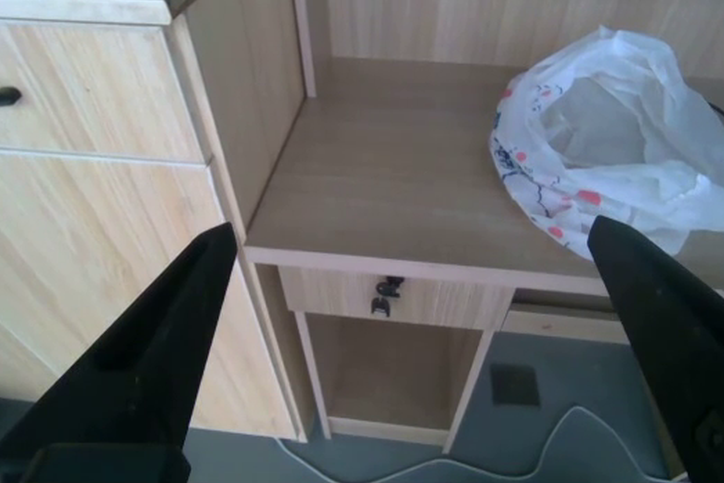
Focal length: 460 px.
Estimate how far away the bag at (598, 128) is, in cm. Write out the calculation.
Real span ≈ 28.5 cm
Edges: (551, 55), (678, 252)
Span in pixels = √((678 − 551)² + (252 − 55)²) = 234 px
Depth = focal length × real span / span in pixels = 460 × 28.5 / 234 = 56.0 cm
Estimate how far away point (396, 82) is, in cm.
70.9
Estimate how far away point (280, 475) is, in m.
0.970
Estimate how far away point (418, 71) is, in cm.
73.0
